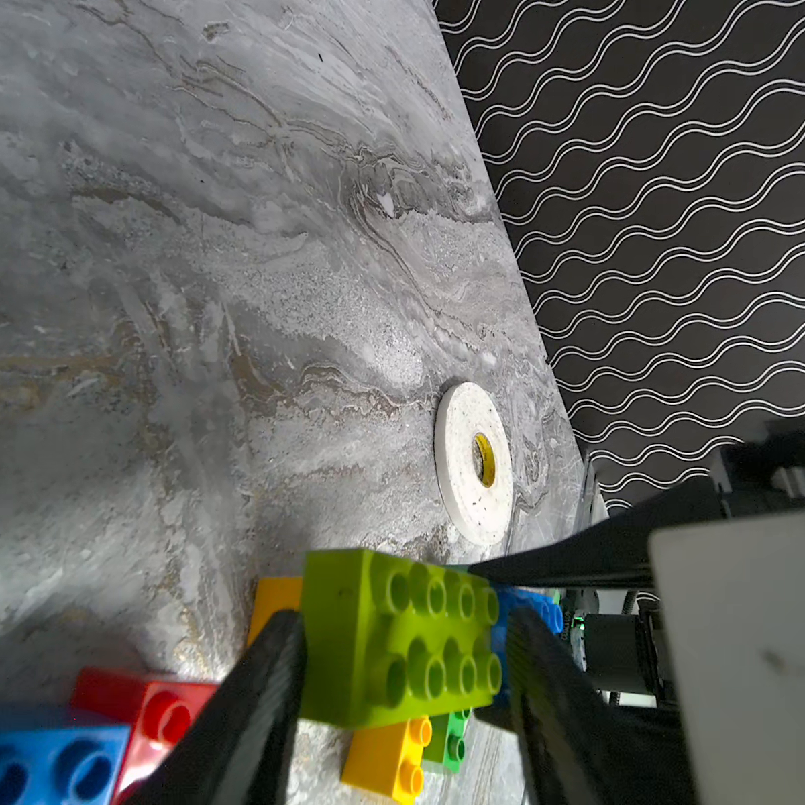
Lateral shift needed to align the end effector with the yellow brick at column 386, row 750? 1.0 cm to the left
The white tape roll: how far in front of the fingers, along the direction the hand points? 23.4 cm
How far are you from the lime brick at column 400, row 618? Measure from the fingertips. 0.9 cm
Robot self-check: advance 10 cm in gripper direction; still short of the yellow brick at column 386, row 750? no
